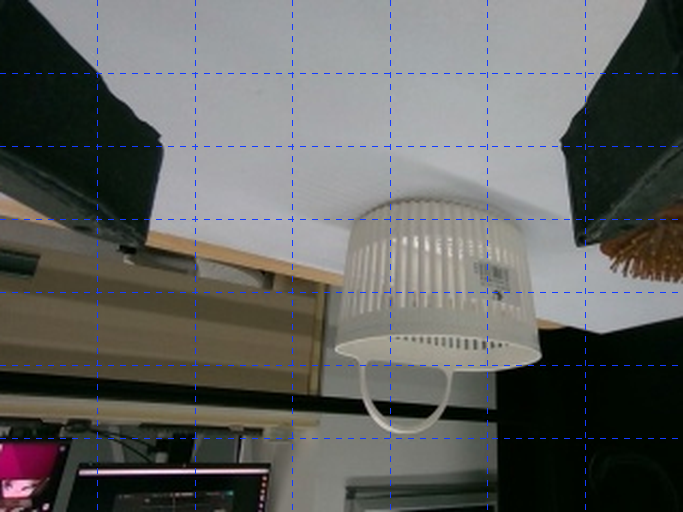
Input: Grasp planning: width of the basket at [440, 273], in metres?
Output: approx. 0.139 m
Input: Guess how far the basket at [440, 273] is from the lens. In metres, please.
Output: approx. 0.306 m
